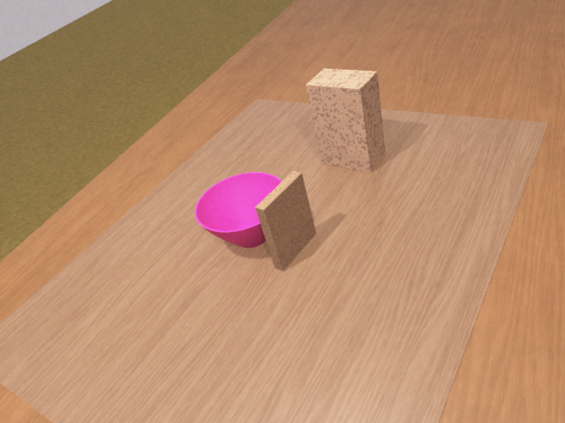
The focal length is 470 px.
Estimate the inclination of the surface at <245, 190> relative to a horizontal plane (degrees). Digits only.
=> 61
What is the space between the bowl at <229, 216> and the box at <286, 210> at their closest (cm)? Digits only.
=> 0.5
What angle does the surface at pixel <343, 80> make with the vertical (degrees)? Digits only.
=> 90
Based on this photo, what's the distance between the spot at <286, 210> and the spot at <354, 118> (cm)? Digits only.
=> 14.8
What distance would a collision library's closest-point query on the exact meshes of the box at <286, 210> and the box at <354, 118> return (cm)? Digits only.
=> 11.4
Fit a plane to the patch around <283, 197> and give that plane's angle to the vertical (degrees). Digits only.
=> 1
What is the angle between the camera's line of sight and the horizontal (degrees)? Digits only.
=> 38
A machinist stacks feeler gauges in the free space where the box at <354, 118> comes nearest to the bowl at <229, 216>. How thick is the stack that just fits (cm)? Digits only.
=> 9.5
